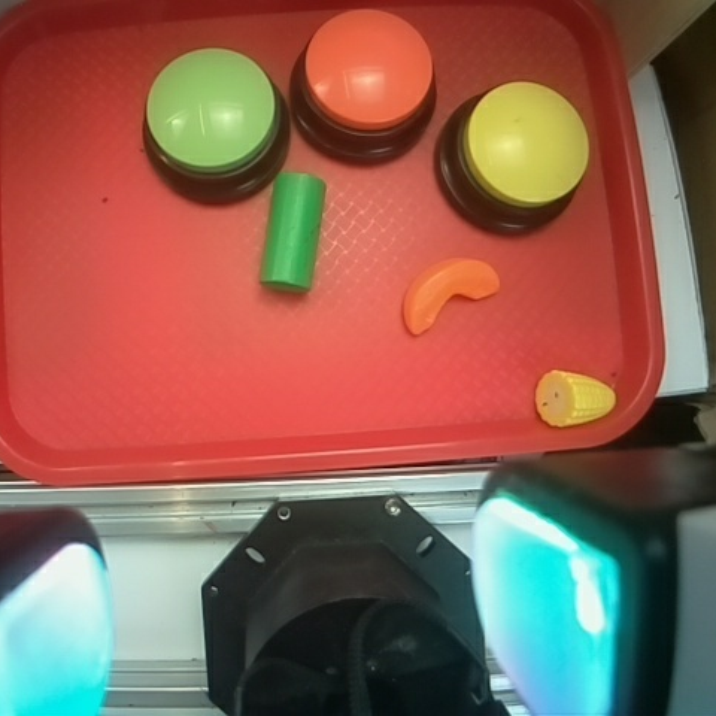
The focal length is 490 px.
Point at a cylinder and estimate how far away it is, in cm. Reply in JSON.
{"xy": [290, 230], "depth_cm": 27.3}
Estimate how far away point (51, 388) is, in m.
0.29
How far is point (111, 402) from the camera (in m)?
0.29
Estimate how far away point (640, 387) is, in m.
0.28
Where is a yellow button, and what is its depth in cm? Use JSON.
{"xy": [525, 146], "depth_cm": 26.6}
